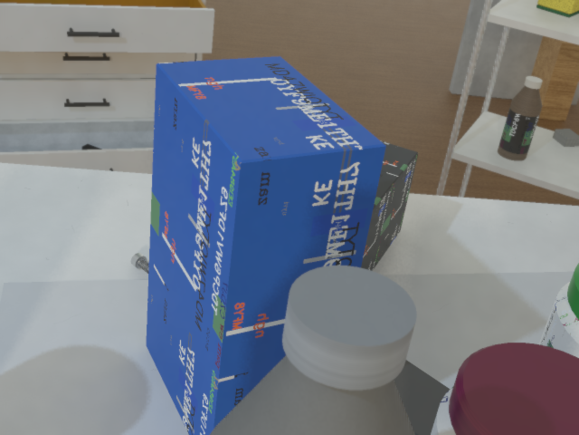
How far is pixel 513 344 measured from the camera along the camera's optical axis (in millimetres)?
297

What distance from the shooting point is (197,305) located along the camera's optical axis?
1.180ft

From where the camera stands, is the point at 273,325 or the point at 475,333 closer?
the point at 273,325

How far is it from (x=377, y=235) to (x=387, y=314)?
344 millimetres

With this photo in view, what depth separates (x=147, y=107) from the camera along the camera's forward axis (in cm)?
213.3

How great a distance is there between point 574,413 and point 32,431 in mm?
258

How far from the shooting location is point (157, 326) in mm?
425

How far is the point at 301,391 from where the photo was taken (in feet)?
0.610

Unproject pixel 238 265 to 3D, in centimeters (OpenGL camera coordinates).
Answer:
(-2.1, -1.9, -31.8)

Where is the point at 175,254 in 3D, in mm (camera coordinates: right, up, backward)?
(-55, -18, -380)

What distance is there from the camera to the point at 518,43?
321.5 cm

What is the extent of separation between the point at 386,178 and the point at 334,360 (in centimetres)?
35.5

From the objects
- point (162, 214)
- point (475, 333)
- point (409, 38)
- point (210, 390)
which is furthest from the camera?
point (409, 38)

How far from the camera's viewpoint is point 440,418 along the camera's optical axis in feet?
0.939

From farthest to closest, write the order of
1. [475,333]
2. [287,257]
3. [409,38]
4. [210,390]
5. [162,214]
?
[409,38]
[475,333]
[162,214]
[210,390]
[287,257]

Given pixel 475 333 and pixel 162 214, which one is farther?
pixel 475 333

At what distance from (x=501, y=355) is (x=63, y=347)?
258 mm

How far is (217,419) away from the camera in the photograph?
0.361 meters

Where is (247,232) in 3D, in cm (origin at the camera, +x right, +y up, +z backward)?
(-1.7, -0.6, -31.1)

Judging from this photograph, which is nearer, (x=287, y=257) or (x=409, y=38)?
(x=287, y=257)

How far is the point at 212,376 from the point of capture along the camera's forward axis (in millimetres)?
355

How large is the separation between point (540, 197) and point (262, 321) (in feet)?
7.970

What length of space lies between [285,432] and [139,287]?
0.326 metres
